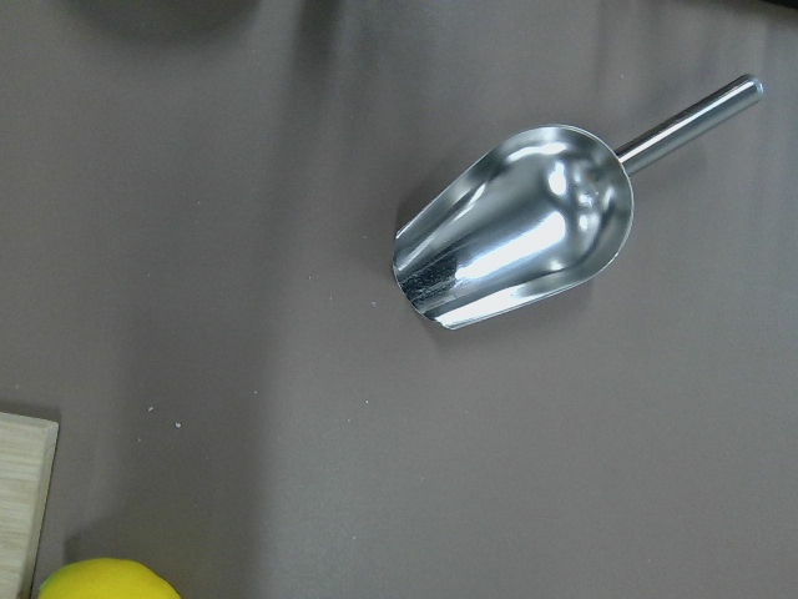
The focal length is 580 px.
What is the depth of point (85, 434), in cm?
35.7
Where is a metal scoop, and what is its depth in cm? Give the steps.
Location: (519, 243)
Edges: (539, 128), (622, 244)
Apparent size = √((622 − 539)² + (244 − 128)²) = 143 px
Physical size ≈ 8.6 cm
Distance from the camera = focal length × physical size / apparent size = 580 × 8.6 / 143 = 34.9 cm
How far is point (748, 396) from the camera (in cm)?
39.9
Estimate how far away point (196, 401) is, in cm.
36.4
